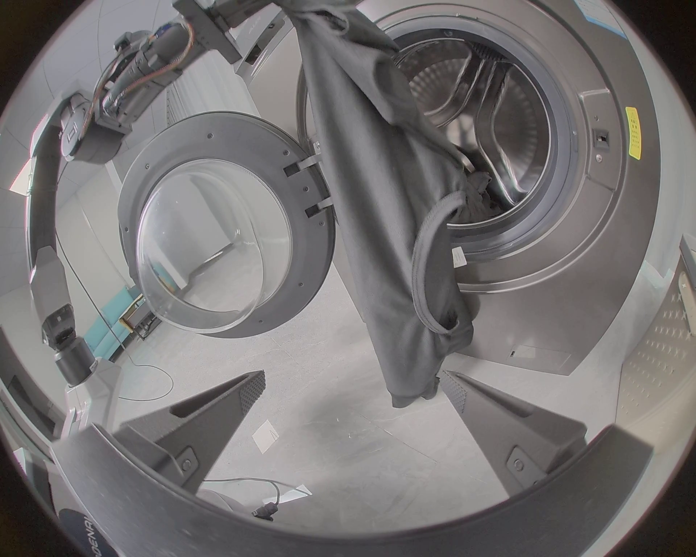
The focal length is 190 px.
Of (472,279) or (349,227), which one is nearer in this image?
(349,227)

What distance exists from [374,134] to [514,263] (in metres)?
0.252

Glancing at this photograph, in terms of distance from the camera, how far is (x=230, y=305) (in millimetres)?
362

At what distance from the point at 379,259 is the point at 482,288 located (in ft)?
0.721

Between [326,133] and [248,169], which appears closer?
[326,133]

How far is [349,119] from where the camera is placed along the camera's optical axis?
0.404ft

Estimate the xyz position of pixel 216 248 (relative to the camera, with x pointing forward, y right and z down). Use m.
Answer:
(0.300, -0.242, -0.054)

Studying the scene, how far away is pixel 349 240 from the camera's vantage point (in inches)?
6.57

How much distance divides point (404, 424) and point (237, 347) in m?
0.796

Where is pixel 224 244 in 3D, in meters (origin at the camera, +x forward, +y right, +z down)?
(0.301, -0.226, -0.060)

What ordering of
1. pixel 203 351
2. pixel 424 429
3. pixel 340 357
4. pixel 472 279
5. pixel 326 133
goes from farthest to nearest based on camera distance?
pixel 203 351 → pixel 340 357 → pixel 424 429 → pixel 472 279 → pixel 326 133

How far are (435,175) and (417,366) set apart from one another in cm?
22.8

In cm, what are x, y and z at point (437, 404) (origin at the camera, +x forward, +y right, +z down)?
(36.0, 20.3, 29.1)

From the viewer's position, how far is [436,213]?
147 mm

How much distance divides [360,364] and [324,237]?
0.387 m

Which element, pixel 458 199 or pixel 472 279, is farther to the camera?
pixel 472 279

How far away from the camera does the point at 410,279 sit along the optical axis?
173 millimetres

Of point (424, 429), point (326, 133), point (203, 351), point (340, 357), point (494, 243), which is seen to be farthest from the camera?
point (203, 351)

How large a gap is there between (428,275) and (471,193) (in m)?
0.259

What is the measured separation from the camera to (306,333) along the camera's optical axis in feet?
2.348

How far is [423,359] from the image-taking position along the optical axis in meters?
0.225

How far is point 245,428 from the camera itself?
453mm

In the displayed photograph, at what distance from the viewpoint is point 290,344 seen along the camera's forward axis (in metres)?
0.694
